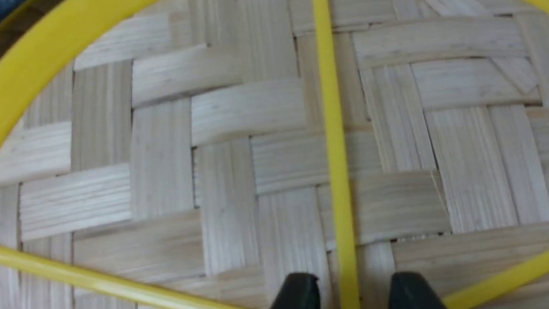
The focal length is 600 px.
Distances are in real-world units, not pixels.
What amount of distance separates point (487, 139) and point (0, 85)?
4.93 inches

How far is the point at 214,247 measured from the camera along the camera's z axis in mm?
139

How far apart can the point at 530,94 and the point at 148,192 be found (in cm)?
9.7

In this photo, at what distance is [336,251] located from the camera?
0.126m

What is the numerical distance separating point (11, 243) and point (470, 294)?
0.108 meters

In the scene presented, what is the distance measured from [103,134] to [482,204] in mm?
94

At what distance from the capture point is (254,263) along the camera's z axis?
5.30 inches

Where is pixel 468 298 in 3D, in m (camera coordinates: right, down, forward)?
(0.042, 0.031, 0.125)

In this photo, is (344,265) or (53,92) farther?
(53,92)

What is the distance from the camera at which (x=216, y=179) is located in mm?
145

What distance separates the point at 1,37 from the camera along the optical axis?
18.4 cm

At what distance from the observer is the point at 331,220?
13.0 cm

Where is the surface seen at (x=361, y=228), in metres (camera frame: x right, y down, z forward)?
(0.019, 0.016, 0.128)

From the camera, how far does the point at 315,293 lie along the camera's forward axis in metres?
0.107

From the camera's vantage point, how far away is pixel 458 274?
126 mm

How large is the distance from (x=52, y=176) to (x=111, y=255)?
2.7cm

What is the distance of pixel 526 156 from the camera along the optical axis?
0.453ft

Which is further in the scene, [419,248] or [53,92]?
[53,92]

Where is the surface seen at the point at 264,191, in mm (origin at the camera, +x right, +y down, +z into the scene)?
(-2, 9, 140)

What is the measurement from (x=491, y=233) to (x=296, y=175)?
46mm
